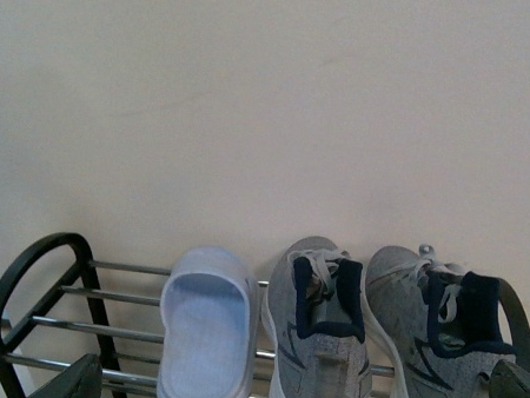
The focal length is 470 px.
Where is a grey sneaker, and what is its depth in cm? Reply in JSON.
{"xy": [313, 331], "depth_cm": 34.0}
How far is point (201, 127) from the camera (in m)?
0.486
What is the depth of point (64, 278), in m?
0.575
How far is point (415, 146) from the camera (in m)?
0.459
